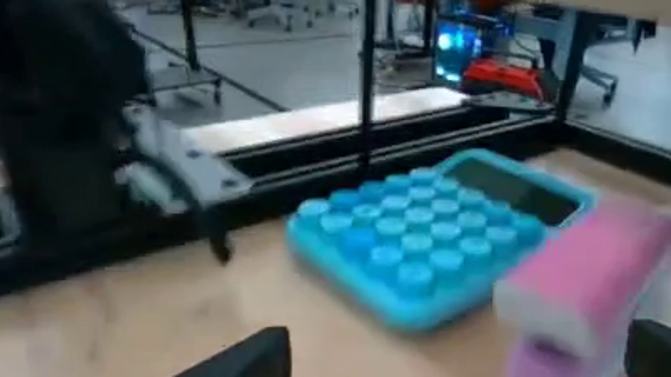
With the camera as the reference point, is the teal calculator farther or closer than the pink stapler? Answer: farther
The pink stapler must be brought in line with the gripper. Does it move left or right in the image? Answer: left
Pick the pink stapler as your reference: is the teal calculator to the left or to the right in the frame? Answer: left
